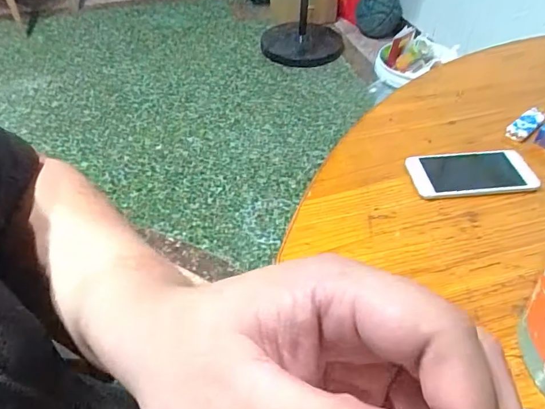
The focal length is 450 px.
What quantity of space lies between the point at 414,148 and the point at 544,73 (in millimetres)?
265

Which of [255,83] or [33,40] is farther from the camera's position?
[33,40]

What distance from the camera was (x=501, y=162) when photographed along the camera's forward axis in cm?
51.0

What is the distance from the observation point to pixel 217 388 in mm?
135

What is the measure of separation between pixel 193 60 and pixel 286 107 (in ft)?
2.227

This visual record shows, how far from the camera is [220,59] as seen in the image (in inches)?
90.37

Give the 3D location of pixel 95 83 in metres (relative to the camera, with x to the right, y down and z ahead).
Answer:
(-0.806, -0.552, 2.066)

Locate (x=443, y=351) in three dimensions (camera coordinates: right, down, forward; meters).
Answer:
(0.048, 0.041, 0.127)

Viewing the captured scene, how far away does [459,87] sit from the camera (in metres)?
0.621

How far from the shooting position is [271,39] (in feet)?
7.200

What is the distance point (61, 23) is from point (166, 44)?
0.657 meters

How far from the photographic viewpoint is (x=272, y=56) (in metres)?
2.189

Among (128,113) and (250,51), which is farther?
(250,51)

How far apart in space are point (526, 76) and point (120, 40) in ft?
7.425

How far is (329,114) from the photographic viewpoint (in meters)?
1.858

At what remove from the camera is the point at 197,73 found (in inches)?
85.56

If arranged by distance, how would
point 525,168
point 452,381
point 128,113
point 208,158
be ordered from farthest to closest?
1. point 128,113
2. point 208,158
3. point 525,168
4. point 452,381

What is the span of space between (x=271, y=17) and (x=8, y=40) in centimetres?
142.6

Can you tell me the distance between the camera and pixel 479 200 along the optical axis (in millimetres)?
472

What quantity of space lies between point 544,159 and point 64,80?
2106mm

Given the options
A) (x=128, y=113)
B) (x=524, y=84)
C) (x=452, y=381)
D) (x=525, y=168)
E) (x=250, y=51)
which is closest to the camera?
(x=452, y=381)

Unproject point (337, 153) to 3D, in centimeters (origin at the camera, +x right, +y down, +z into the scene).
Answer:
(7.8, -6.1, 54.0)

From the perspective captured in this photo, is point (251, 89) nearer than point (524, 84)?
No
